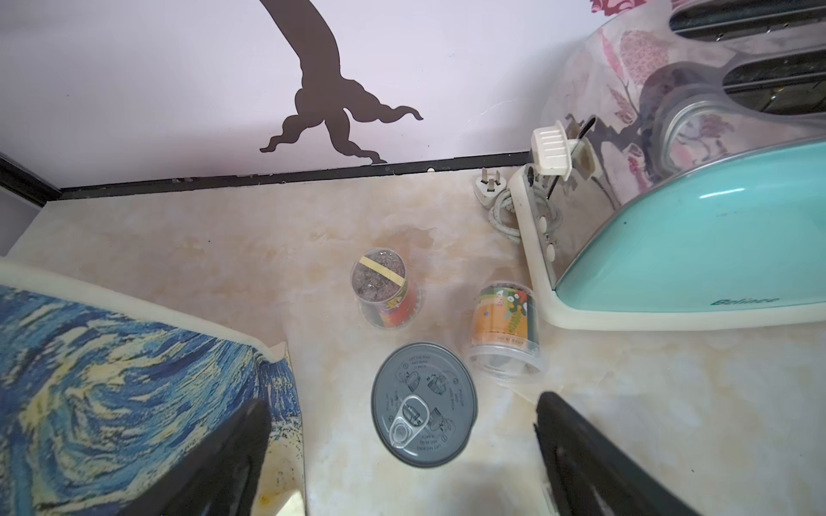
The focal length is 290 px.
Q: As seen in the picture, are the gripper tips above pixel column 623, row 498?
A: Yes.
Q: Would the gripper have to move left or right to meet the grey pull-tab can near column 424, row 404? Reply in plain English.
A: Relative to my fingers, the grey pull-tab can near column 424, row 404 is on my right.
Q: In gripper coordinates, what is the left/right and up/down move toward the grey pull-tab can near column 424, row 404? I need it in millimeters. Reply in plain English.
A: The in-plane displacement from the gripper axis to the grey pull-tab can near column 424, row 404 amounts to 13 mm to the right and 90 mm down.
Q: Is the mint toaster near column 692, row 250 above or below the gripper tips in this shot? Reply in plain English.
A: In the shot, the mint toaster near column 692, row 250 is above the gripper tips.
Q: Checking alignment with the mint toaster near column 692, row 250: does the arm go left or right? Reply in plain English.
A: Measured against the claw, the mint toaster near column 692, row 250 lies right.
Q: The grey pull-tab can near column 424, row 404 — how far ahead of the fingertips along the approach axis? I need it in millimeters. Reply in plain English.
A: The approach-axis offset between the TCP and the grey pull-tab can near column 424, row 404 is 73 mm.
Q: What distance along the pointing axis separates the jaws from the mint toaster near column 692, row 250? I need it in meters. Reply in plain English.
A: Moving straight along its axis, the tool tip reaches the level of the mint toaster near column 692, row 250 after 0.10 m.
